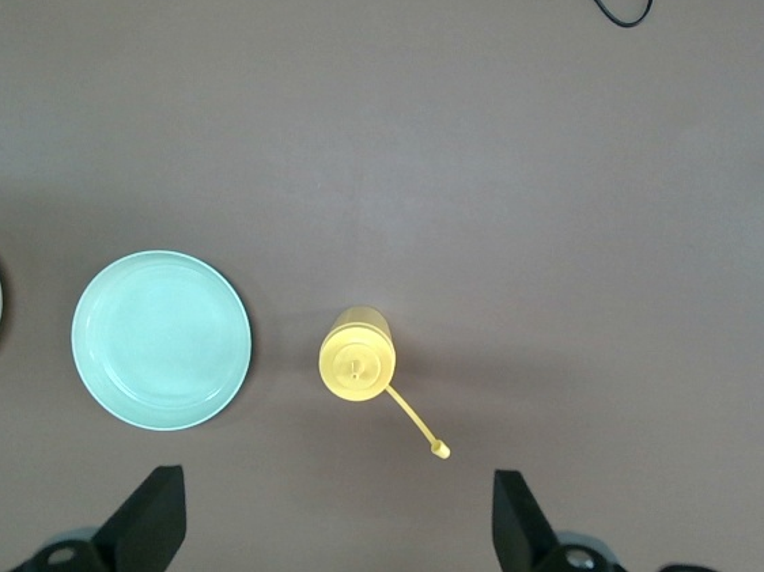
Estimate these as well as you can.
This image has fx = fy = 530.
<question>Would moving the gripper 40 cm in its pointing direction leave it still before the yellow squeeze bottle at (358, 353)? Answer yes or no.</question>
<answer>no</answer>
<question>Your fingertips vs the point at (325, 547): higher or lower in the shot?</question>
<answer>higher</answer>
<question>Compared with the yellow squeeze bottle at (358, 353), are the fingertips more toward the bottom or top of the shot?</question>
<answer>bottom</answer>
